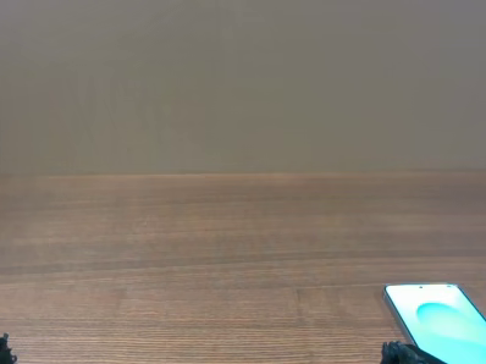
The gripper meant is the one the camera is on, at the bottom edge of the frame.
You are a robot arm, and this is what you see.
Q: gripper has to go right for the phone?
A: Yep
